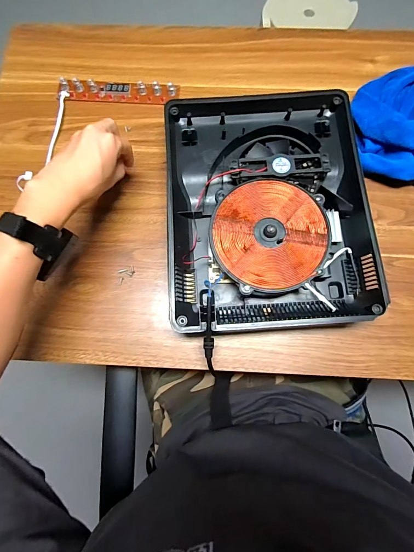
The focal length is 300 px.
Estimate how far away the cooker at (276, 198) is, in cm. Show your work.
Opposite edges: (276, 95), (276, 330)
Real size ≈ 33.8 cm
Apparent size = 330 - 95 = 235 px
Depth = focal length * real size / apparent size = 300 * 33.8 / 235 = 43.1 cm
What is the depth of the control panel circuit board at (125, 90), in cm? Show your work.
Opposite edges: (57, 89), (179, 94)
Real size ≈ 20.5 cm
Apparent size = sqrt((179 - 57)^2 + (94 - 89)^2) = 122 px
Depth = focal length * real size / apparent size = 300 * 20.5 / 122 = 50.4 cm
